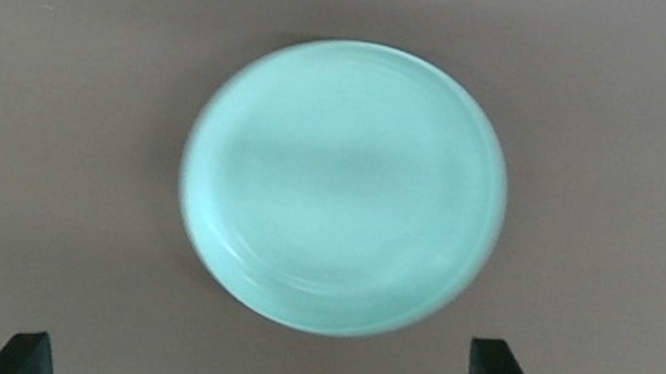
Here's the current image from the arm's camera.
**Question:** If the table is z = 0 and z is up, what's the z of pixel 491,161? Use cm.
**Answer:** 1.9

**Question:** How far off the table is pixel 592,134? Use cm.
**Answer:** 0.0

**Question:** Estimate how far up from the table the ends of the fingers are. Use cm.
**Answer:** 29.1

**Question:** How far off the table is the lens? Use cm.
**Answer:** 43.2

